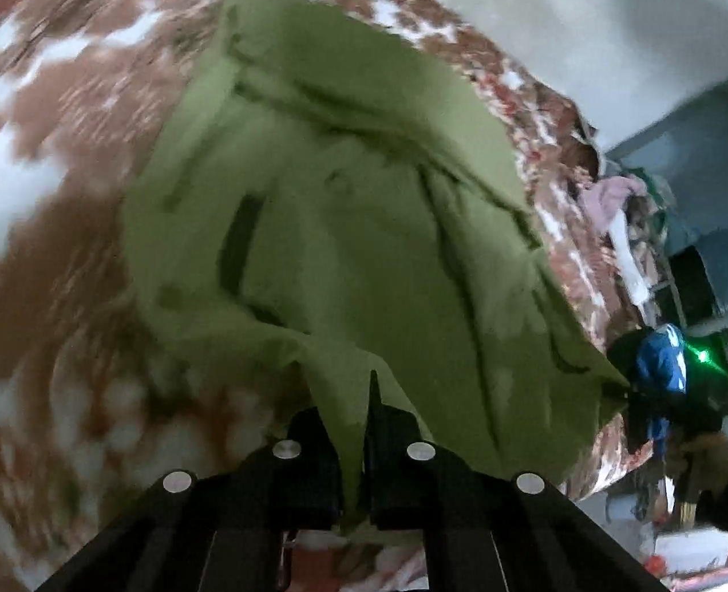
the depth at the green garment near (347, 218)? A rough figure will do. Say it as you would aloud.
thirty-two centimetres

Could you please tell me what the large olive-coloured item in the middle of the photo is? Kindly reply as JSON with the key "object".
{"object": "garment"}

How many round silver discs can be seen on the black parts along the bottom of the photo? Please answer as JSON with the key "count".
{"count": 4}

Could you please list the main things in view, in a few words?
Green garment, brown-and-white patterned fabric, black gripper, pink cloth, small green light

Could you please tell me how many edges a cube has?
A cube has twelve edges.

